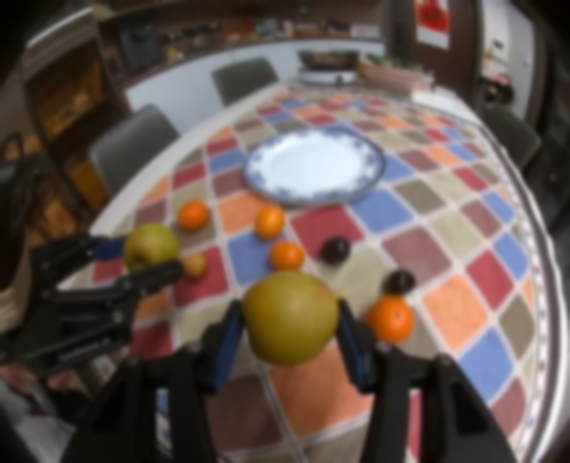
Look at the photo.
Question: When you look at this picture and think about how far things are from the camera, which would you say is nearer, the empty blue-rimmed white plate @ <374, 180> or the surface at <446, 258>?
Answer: The surface at <446, 258>.

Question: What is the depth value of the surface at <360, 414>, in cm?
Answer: Around 12.9 cm.

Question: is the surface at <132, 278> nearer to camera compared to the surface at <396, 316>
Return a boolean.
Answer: True

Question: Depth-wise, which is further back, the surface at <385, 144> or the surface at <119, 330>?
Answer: The surface at <385, 144>.

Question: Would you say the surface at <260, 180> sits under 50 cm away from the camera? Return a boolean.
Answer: True

